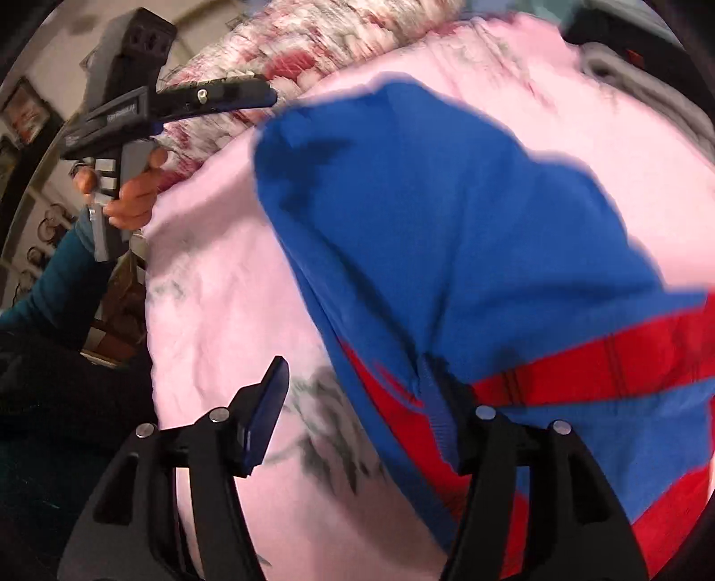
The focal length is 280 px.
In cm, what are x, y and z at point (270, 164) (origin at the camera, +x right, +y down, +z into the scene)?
(-6.4, -9.6, 18.6)

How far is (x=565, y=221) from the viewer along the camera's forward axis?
0.119 metres

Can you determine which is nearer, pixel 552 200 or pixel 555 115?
pixel 552 200

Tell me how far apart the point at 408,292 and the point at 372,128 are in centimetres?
12.9

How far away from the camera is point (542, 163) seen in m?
0.130

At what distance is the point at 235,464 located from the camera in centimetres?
6.0

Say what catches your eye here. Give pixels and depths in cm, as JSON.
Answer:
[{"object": "pants", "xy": [447, 224], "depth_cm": 13.8}]

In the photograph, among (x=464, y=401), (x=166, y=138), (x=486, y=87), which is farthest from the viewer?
(x=166, y=138)

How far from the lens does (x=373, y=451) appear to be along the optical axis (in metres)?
0.113

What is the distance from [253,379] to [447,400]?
4.59 inches

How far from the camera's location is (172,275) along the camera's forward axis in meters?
0.231

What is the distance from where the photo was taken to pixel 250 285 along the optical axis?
0.619ft

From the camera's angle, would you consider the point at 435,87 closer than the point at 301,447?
No

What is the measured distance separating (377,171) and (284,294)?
0.101 m

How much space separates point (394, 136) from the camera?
0.169 m

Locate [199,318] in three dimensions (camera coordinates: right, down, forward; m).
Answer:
(-0.120, 0.021, 0.189)

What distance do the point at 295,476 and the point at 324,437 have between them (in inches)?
1.15

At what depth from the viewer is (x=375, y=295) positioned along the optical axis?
13.5cm
